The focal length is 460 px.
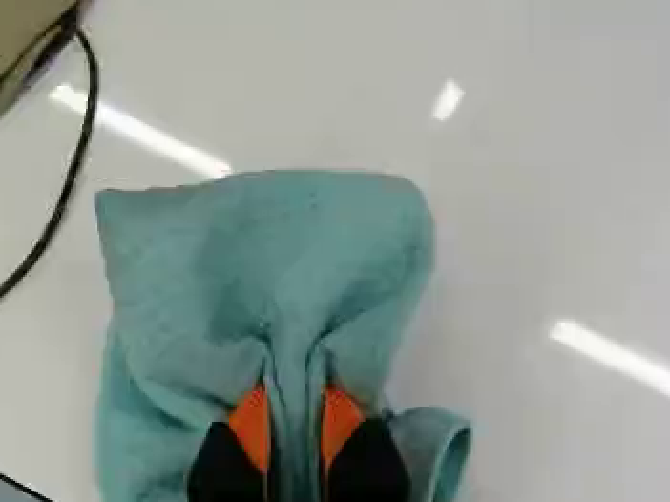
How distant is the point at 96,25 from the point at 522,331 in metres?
0.288

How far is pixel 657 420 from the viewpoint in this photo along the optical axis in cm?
21.4

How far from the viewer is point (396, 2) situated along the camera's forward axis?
11.66 inches

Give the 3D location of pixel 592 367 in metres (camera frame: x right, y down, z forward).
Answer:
(0.122, 0.056, 0.221)

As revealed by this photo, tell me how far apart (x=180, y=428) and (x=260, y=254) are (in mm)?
69

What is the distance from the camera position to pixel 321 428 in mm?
125

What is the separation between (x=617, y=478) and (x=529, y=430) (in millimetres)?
43

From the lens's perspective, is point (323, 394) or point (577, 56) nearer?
point (323, 394)

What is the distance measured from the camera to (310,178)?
0.178 meters

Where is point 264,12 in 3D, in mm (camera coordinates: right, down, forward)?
(-42, -135, 287)

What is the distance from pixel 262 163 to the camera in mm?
250

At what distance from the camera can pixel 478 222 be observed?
246 millimetres

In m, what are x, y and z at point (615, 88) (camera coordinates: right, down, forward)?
(0.153, -0.087, 0.284)

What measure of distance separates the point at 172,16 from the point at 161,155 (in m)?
0.090

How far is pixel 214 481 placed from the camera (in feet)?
0.340

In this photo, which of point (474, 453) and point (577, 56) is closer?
point (474, 453)

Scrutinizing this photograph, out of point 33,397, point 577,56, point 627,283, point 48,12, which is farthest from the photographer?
point 577,56

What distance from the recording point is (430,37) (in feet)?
0.946

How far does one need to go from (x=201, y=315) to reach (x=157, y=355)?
2.1 centimetres

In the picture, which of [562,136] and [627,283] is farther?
[562,136]

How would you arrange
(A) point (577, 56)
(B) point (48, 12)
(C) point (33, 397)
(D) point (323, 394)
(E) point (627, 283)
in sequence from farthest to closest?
(A) point (577, 56)
(B) point (48, 12)
(E) point (627, 283)
(C) point (33, 397)
(D) point (323, 394)

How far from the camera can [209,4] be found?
286 millimetres

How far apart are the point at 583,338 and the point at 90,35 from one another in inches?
12.26
